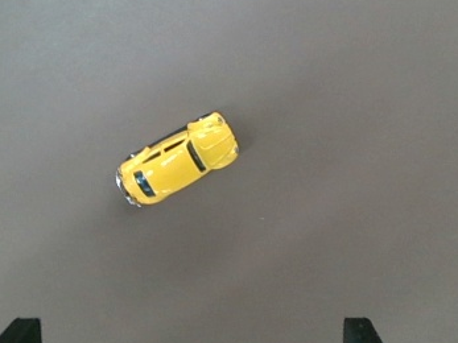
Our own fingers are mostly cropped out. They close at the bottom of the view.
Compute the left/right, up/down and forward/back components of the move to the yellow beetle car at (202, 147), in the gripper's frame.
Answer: 10 mm to the left, then 26 mm up, then 280 mm forward.
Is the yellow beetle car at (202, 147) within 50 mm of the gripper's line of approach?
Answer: Yes.
